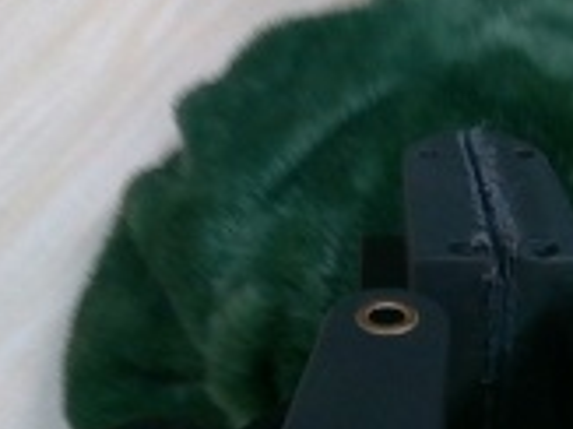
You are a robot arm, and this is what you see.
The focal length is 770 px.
[request] Which of pixel column 254, row 181 and pixel column 497, row 413 is at the greater distance from the camera? Answer in a sentence.
[reply] Checking pixel column 254, row 181 against pixel column 497, row 413, the farther from the camera turns out to be pixel column 254, row 181.
[request] Range to pixel column 564, row 107? Answer in a sentence.
[reply] The distance between the lens and pixel column 564, row 107 is 4.8 inches.
[request] Need the camera-distance difference: pixel column 89, row 261 minus pixel column 455, row 293. Answer in a sentence.
[reply] The depth offset of pixel column 89, row 261 relative to pixel column 455, row 293 is 4.9 inches.
[request] Give me the depth of pixel column 374, row 381. Answer in a sentence.
[reply] From the viewpoint of this photo, pixel column 374, row 381 is 2.6 inches away.
